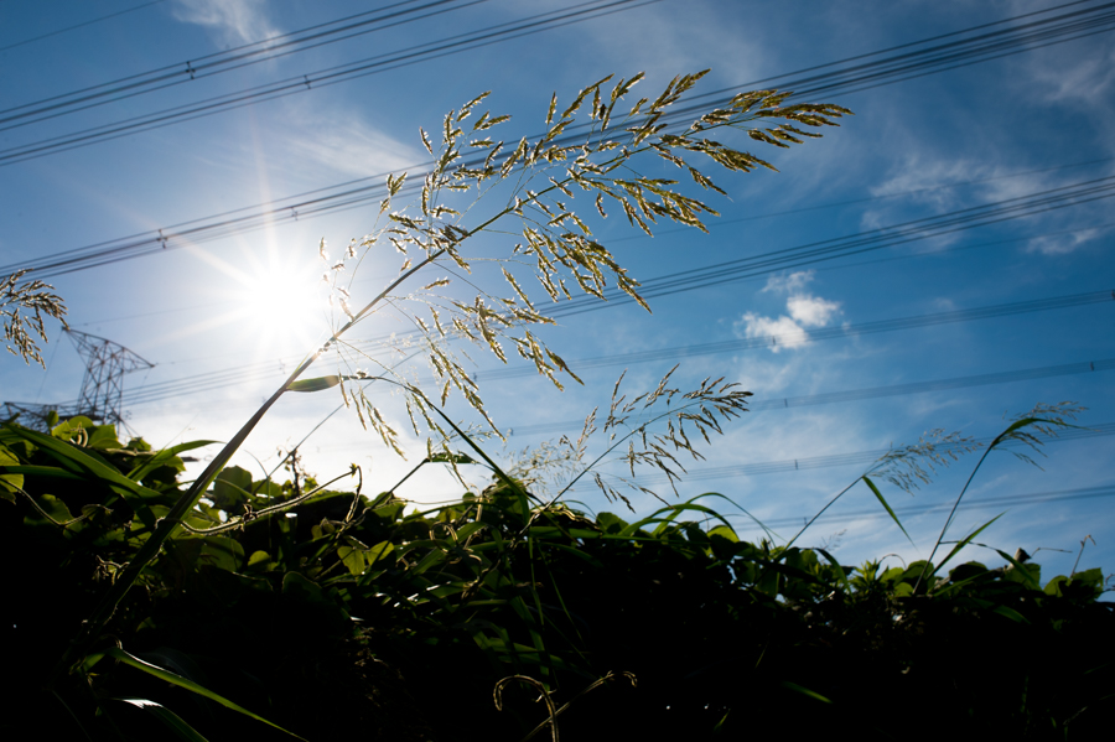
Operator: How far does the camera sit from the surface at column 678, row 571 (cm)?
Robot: 82.0 centimeters
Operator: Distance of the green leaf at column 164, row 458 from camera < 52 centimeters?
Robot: no
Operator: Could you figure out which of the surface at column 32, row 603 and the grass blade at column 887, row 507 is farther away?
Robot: the grass blade at column 887, row 507
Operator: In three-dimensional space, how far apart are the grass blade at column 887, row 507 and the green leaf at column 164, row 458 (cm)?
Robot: 82.2 centimeters
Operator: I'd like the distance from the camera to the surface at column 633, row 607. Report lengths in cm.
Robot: 78.9 centimeters
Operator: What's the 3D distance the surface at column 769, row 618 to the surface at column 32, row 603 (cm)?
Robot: 72.4 centimeters
